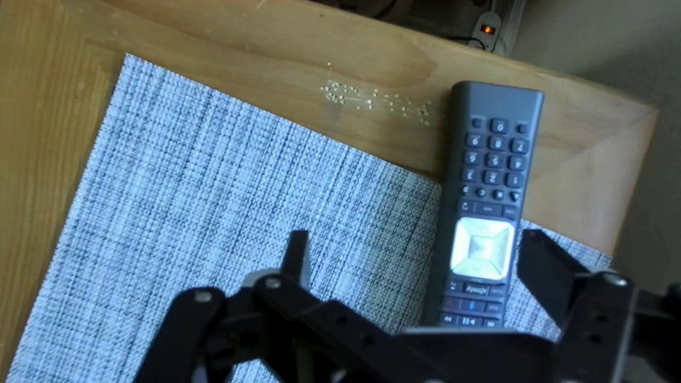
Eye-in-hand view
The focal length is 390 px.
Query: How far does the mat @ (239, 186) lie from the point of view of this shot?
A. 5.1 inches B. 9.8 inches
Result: B
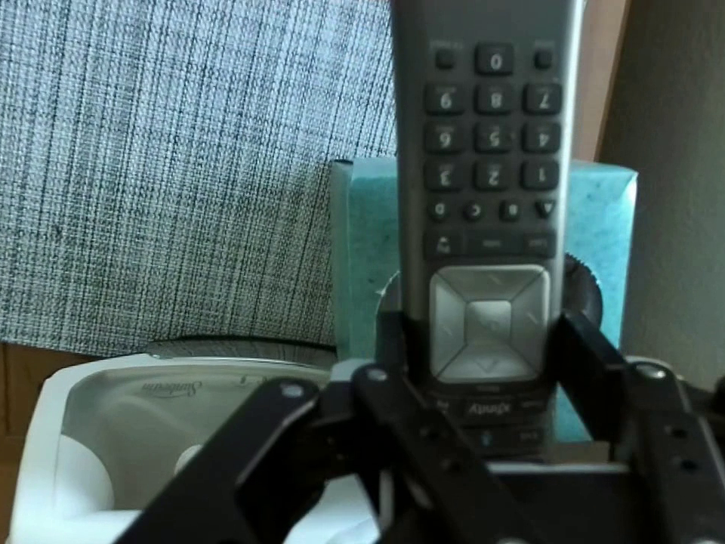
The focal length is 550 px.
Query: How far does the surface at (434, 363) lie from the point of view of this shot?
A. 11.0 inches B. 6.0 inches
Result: B
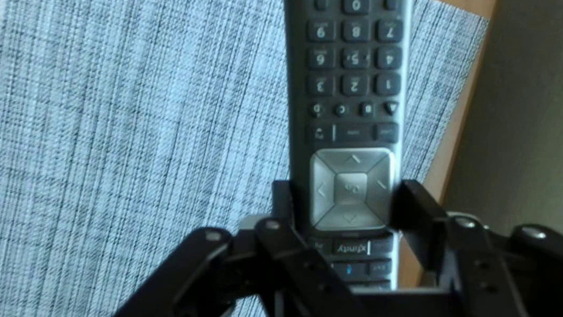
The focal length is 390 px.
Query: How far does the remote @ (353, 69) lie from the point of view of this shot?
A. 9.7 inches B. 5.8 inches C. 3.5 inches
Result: B
